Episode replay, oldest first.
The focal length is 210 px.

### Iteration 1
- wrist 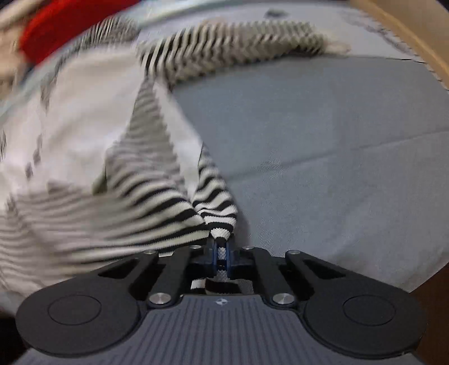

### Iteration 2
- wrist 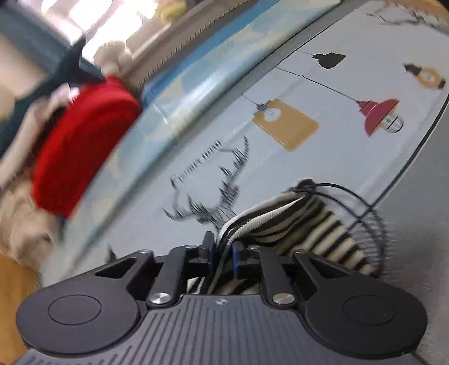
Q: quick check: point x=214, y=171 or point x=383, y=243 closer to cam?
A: point x=383, y=243
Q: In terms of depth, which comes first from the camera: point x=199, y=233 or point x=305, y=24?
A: point x=199, y=233
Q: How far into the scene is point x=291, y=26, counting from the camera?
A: approximately 40.3 cm
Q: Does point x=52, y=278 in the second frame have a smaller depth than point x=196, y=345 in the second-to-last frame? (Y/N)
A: N
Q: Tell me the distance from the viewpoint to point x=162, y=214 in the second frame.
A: approximately 37.6 cm
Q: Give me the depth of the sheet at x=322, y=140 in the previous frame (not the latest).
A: approximately 22.2 cm
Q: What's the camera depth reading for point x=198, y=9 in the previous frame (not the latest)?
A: approximately 46.3 cm
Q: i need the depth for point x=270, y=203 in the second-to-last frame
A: approximately 20.2 cm
